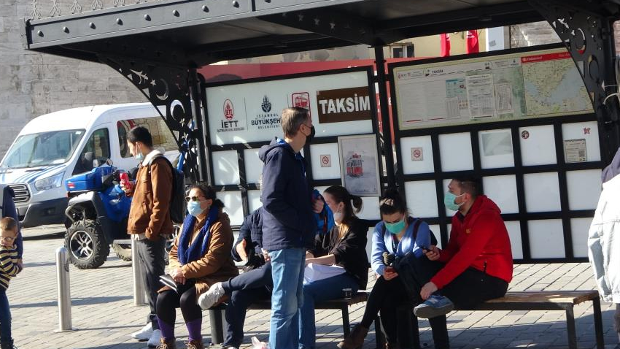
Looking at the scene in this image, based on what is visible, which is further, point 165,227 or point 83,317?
point 83,317

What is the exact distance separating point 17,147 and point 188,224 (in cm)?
1241

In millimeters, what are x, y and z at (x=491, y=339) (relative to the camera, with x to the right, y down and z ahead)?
(1416, 1285, 7293)

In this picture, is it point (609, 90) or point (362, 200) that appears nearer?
point (609, 90)

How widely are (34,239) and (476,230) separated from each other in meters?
15.2

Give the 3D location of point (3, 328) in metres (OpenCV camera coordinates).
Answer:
(-2.62, 1.31, 7.90)

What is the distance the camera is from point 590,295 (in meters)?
6.53

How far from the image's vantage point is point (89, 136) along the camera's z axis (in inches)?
700

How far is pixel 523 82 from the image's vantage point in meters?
7.41

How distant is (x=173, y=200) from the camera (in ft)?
26.1

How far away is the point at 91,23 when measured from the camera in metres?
7.67

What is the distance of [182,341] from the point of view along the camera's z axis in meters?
8.14

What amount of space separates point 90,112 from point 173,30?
10.7 meters

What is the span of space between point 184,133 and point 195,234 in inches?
73.6

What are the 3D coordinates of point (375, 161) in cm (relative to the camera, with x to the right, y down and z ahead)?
(57, -11, 809)

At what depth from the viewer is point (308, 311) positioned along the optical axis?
6890 millimetres

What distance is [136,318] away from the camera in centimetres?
953

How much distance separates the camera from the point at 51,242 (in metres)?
19.0

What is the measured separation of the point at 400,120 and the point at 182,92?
91.3 inches

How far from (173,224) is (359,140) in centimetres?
179

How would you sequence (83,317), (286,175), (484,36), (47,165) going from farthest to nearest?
(484,36)
(47,165)
(83,317)
(286,175)

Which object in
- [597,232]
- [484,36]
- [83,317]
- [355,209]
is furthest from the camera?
[484,36]

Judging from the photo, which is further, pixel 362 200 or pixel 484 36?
pixel 484 36
